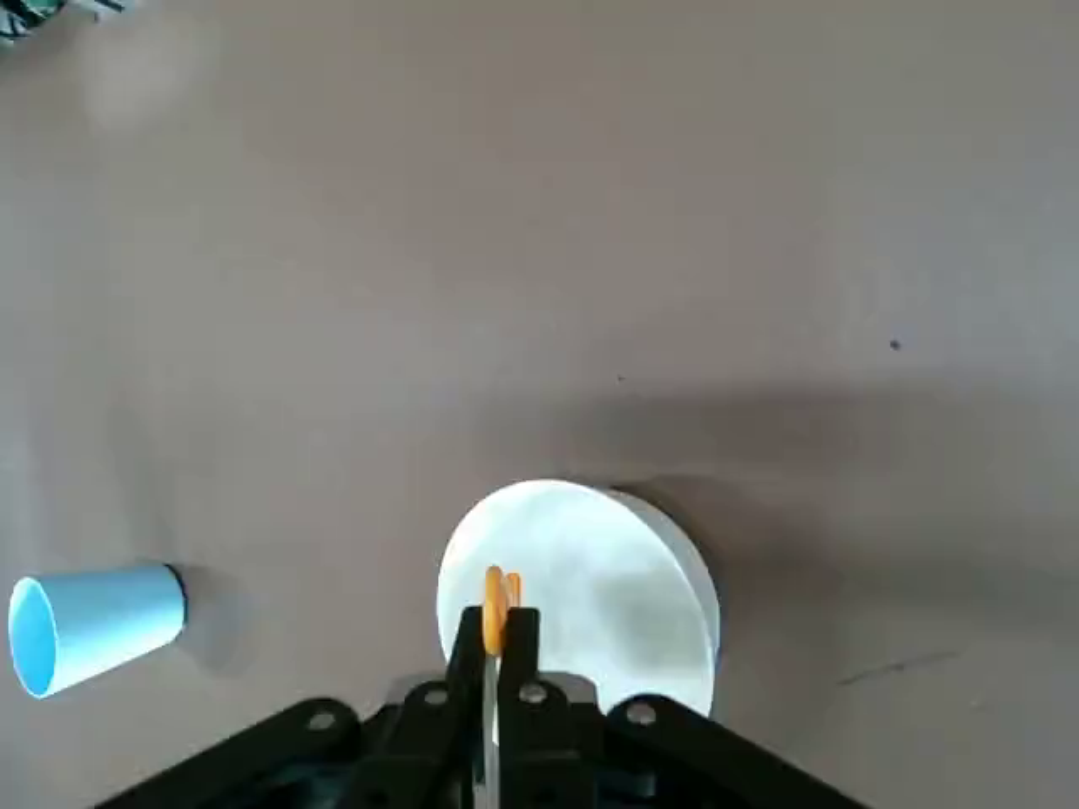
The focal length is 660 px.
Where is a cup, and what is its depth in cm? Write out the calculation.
Pixel: (76, 624)
Edges: (92, 572), (102, 670)
Span in pixels = sqrt((102 - 92)**2 + (670 - 572)**2) = 99 px
True span ~ 6.4 cm
Distance from the camera = focal length * true span / span in pixels = 660 * 6.4 / 99 = 42.7 cm
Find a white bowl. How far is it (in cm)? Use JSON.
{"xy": [619, 589], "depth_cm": 24.5}
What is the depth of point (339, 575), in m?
0.378
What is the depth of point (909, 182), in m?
0.215
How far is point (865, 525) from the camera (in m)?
0.229
